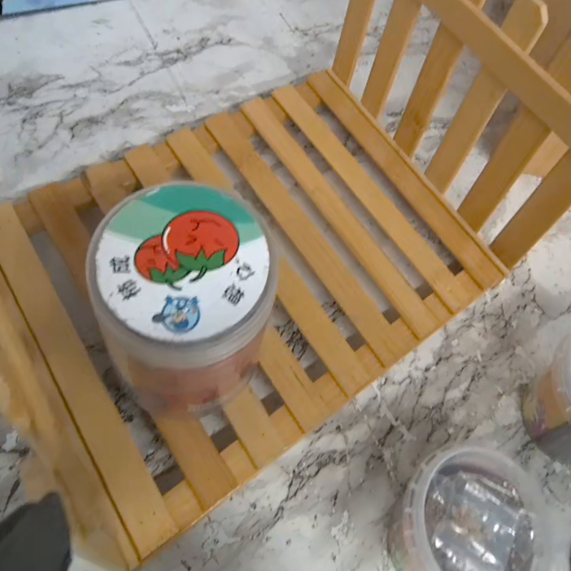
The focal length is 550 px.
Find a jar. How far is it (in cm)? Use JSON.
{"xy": [183, 258], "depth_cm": 23.9}
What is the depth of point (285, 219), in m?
0.371
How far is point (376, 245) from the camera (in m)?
0.371
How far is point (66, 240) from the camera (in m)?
0.333
